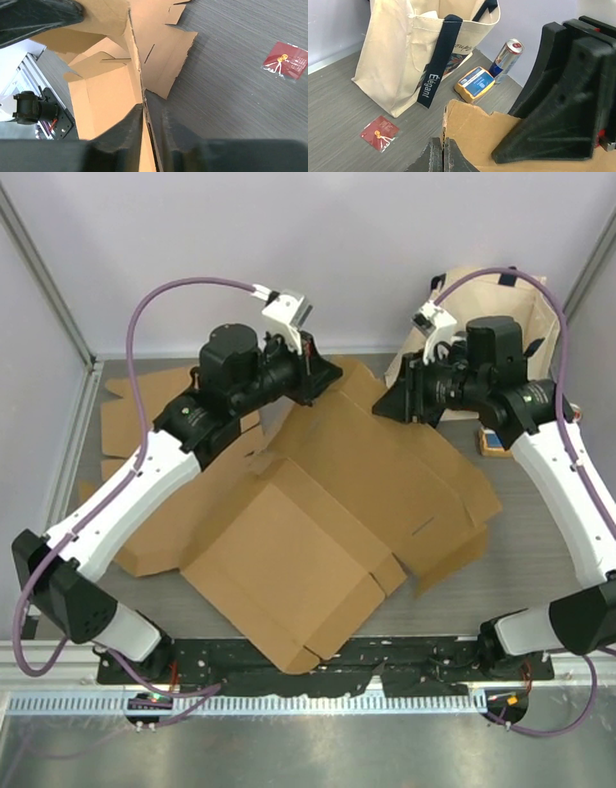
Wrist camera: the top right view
gripper aperture needed for the can at (506, 57)? Answer: 1.9 inches
Which is more close to camera, the can at (506, 57) or the tote bag at (405, 42)? Answer: the tote bag
The can at (506, 57), length end to end? Answer: 4.8 inches
